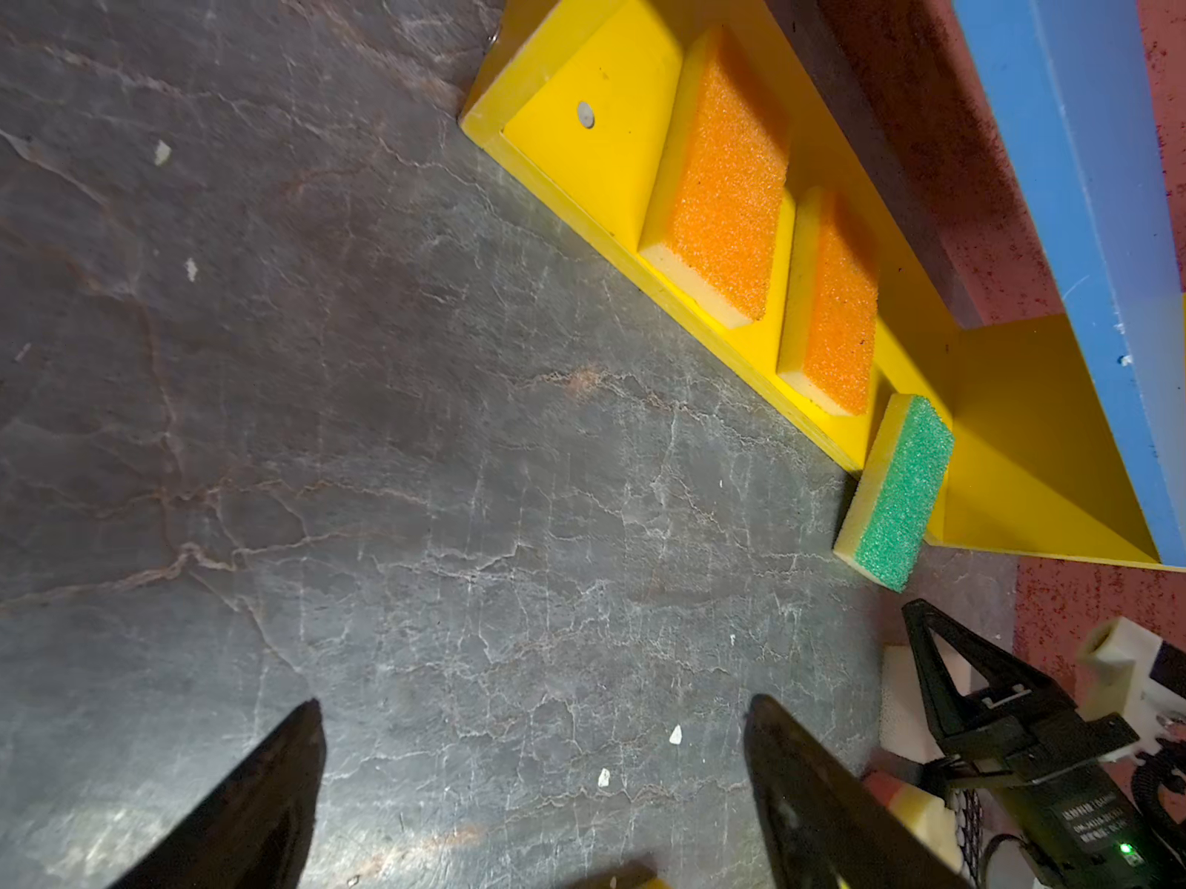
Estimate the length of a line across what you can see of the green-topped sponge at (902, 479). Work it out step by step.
True size ≈ 13.1 cm
Edge pixels: (866, 575), (931, 403)
Size in pixels = √((931 - 866)² + (575 - 403)²) = 184 px
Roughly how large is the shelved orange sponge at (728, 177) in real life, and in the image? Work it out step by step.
True size ≈ 11.3 cm
Edge pixels: (698, 303), (754, 75)
Size in pixels = √((754 - 698)² + (303 - 75)²) = 235 px
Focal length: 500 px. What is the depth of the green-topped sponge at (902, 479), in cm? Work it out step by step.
Depth = focal length · true size / size in pixels = 500 · 13.1 / 184 = 35.6 cm
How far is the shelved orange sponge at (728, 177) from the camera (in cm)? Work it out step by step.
Depth = focal length · true size / size in pixels = 500 · 11.3 / 235 = 24.0 cm
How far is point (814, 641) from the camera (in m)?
0.326
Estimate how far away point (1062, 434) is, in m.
0.398
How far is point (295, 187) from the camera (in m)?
0.154
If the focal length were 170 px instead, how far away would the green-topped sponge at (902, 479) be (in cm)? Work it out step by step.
Depth = focal length · true size / size in pixels = 170 · 13.1 / 184 = 12.1 cm
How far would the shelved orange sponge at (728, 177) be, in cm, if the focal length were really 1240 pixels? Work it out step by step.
Depth = focal length · true size / size in pixels = 1240 · 11.3 / 235 = 59.6 cm
